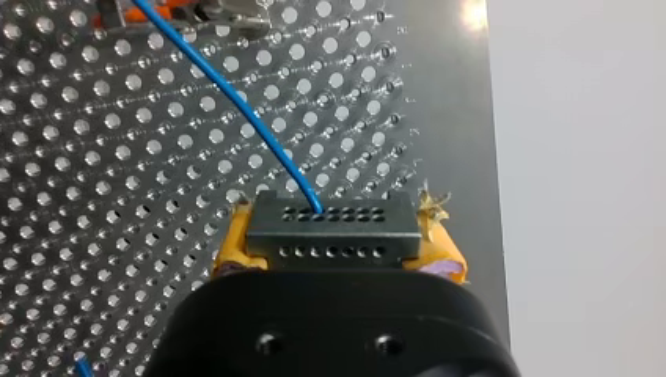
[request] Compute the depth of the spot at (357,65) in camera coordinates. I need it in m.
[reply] Approx. 0.313 meters.
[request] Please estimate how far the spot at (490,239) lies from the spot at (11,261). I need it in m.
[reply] Approx. 0.361 meters.
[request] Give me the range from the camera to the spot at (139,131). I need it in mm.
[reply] Approx. 327 millimeters.
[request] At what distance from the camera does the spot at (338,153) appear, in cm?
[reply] Approx. 33.1 centimeters.
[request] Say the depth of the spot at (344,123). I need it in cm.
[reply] Approx. 32.5 centimeters.
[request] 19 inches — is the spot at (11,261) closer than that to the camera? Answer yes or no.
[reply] Yes.
